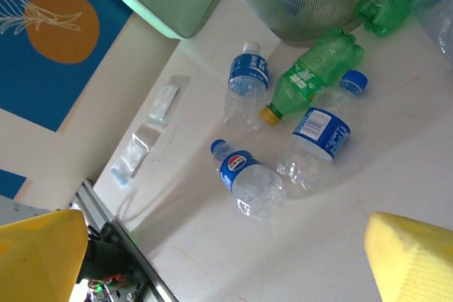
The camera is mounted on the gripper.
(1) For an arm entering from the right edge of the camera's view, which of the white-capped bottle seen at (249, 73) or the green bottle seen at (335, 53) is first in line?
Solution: The green bottle
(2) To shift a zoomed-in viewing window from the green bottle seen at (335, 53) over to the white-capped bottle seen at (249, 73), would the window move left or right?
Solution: Left
